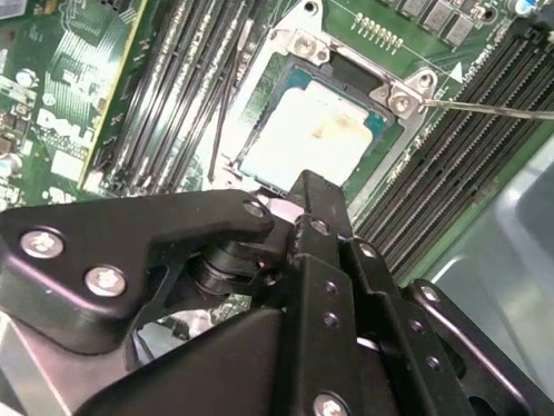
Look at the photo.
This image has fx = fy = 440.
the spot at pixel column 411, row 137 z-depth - 198 mm
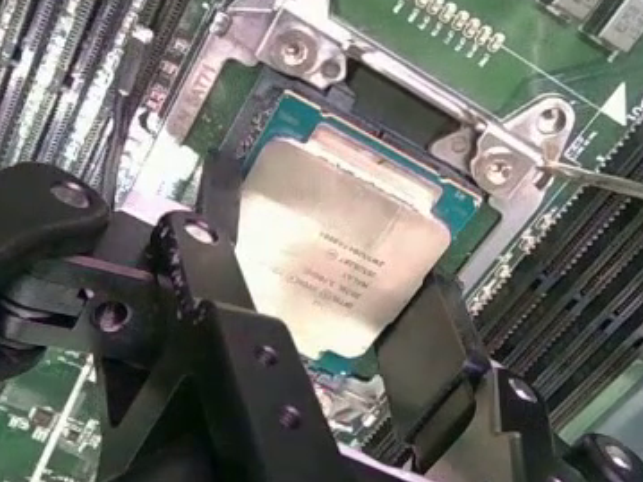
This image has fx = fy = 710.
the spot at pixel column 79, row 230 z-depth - 102 mm
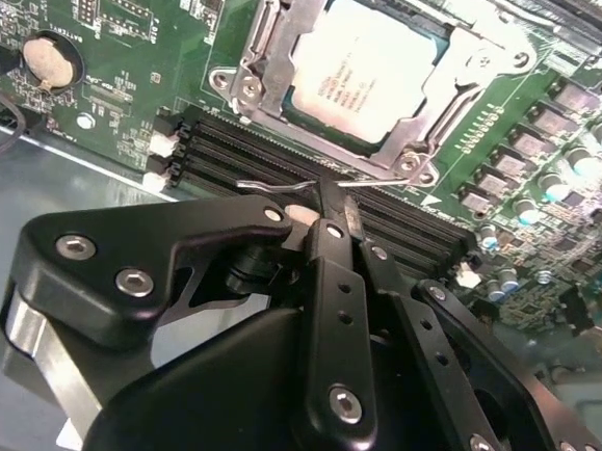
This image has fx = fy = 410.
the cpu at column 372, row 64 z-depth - 144 mm
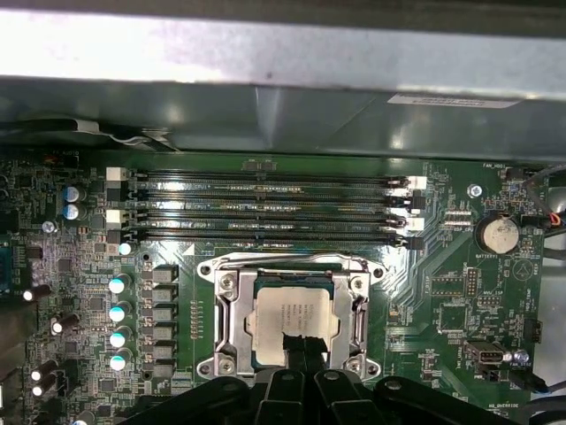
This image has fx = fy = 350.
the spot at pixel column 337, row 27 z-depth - 38 mm
